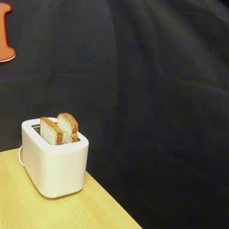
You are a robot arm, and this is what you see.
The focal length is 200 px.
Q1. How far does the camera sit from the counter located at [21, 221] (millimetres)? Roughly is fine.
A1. About 321 mm from the camera.

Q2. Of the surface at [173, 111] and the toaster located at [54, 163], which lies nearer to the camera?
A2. the toaster located at [54, 163]

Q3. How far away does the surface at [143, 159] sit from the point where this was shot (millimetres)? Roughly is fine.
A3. That's 872 mm.

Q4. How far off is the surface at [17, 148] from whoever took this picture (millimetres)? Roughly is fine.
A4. I'd estimate 691 mm.

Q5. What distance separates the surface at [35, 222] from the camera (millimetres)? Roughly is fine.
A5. Depth: 327 mm.

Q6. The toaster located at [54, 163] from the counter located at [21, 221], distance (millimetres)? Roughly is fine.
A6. About 164 mm, straight-line.

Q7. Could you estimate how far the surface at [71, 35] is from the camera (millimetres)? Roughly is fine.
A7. About 724 mm from the camera.

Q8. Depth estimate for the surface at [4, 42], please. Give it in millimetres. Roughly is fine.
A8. About 569 mm from the camera.

